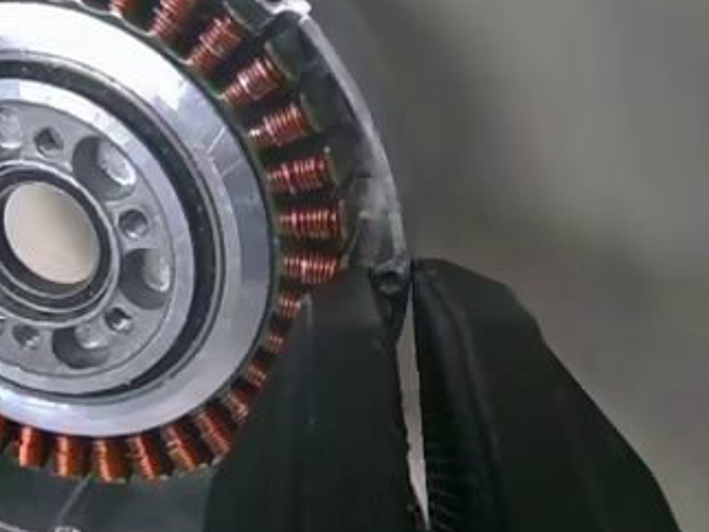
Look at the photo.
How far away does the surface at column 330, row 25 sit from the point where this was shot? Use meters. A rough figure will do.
About 0.09 meters.

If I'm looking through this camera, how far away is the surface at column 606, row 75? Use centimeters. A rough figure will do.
About 11 centimeters.

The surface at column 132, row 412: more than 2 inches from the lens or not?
Yep.

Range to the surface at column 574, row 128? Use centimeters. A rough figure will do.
About 12 centimeters.

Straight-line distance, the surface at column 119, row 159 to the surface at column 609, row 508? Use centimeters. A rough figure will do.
About 7 centimeters.

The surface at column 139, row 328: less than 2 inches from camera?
Nope.

